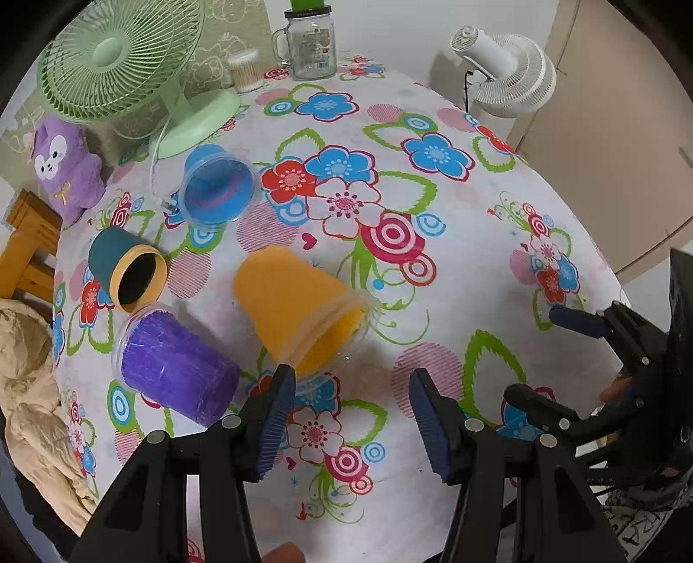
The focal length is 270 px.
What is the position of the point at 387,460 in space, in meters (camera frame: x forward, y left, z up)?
(0.167, -0.028, -0.114)

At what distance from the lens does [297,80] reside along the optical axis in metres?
0.330

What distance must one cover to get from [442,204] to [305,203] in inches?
5.13

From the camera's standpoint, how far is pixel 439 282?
0.680ft

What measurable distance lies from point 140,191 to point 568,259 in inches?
21.48

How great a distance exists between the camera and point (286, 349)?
12.7 centimetres

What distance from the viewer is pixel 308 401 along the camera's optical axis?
0.602 ft

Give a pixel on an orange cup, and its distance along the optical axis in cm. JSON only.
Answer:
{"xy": [299, 312], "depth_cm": 12.9}

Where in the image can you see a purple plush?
(65, 164)

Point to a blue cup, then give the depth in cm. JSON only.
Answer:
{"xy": [216, 186], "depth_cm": 24.3}

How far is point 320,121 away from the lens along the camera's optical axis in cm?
28.0

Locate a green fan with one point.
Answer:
(125, 65)

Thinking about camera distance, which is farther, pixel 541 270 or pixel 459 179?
pixel 459 179

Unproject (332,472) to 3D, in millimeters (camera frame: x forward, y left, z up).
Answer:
(166, 12, -124)

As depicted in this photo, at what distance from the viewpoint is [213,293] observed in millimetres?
212

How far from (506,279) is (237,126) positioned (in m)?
0.383

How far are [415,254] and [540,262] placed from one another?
133mm

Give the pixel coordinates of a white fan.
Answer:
(506, 78)

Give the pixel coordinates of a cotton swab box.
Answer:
[247,69]

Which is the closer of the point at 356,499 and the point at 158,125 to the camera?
the point at 356,499

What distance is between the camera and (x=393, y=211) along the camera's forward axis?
0.228m

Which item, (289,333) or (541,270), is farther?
(541,270)

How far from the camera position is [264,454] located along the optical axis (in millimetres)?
71
